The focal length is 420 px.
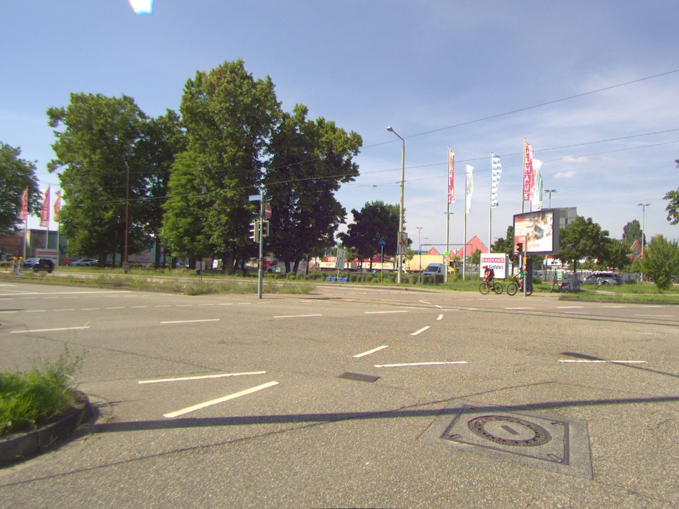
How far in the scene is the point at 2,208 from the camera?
72.6 metres

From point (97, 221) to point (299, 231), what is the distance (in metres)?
29.6

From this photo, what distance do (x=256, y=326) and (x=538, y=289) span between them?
23.7 meters

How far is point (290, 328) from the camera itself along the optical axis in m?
9.26

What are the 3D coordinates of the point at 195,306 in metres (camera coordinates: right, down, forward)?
(-4.66, 1.60, 13.72)

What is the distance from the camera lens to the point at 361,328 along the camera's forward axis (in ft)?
30.1

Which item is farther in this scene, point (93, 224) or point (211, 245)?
point (93, 224)

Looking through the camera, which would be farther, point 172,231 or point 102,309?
point 172,231

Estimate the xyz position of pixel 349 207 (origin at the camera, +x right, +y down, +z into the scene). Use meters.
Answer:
(1.29, -5.59, 51.71)

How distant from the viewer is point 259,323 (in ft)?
32.2

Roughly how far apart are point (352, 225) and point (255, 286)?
31692 millimetres

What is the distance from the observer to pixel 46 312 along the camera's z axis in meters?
12.0

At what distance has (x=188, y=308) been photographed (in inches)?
508

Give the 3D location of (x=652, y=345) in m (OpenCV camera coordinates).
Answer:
(5.91, 1.66, 7.62)

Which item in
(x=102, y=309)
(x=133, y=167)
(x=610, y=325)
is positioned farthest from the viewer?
(x=133, y=167)

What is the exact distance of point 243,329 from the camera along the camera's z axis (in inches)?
357

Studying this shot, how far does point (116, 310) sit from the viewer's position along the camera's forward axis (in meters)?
12.7

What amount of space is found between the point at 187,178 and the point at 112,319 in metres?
39.7

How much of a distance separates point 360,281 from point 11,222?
247 feet

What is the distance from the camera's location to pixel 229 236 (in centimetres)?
4261

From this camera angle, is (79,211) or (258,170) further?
(79,211)

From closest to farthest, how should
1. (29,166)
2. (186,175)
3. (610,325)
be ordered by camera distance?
(610,325), (186,175), (29,166)

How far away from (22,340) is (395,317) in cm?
790
